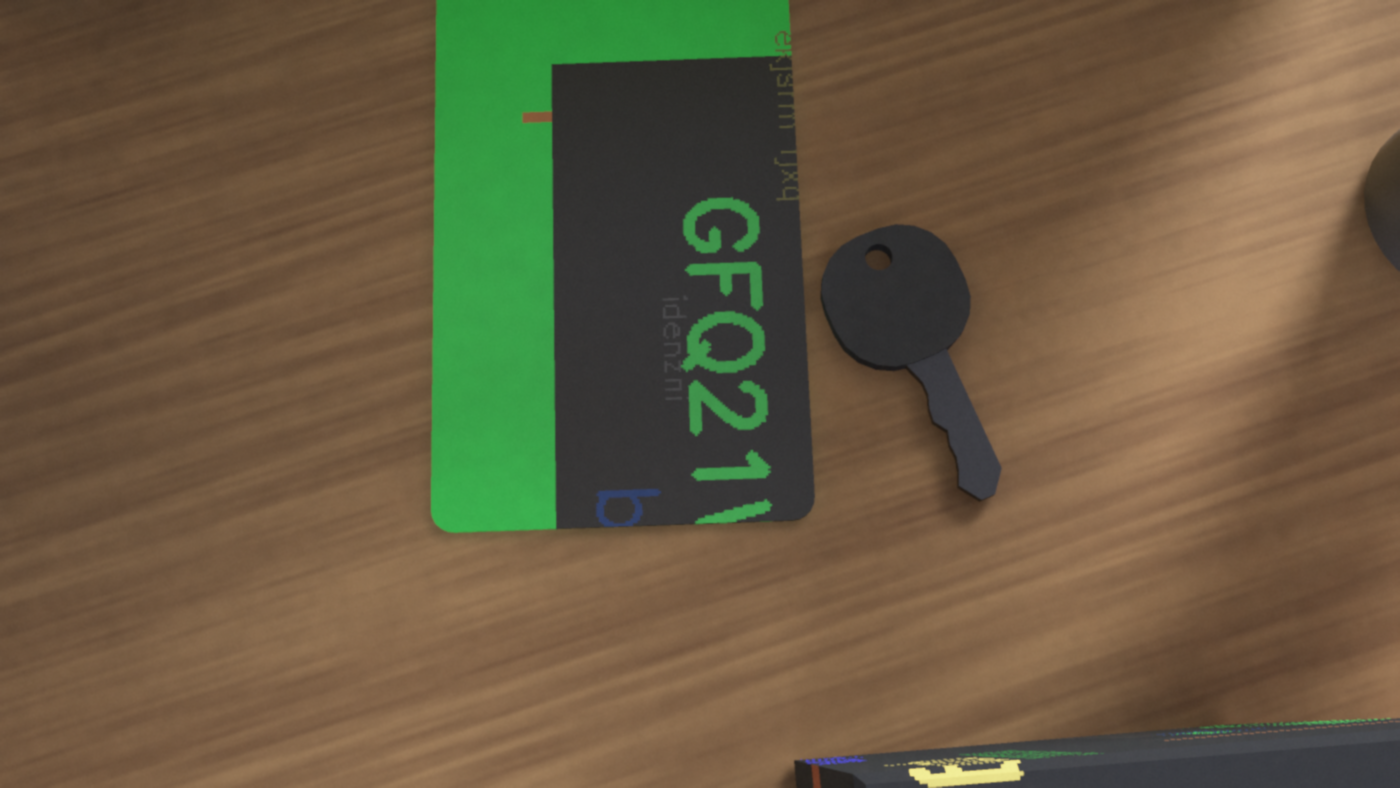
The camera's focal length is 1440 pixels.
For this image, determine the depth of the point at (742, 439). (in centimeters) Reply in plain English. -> The range from the camera to the point at (742, 439) is 20.4 centimeters.
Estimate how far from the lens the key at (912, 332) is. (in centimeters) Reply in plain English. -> The camera is separated from the key at (912, 332) by 20.5 centimeters.
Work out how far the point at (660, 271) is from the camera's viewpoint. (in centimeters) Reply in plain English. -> The distance from the camera to the point at (660, 271) comes out to 21.0 centimeters.
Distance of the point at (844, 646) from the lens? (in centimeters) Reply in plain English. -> The z-distance from the camera to the point at (844, 646) is 19.8 centimeters.
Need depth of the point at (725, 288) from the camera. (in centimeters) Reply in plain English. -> The point at (725, 288) appears at a camera distance of 20.9 centimeters.
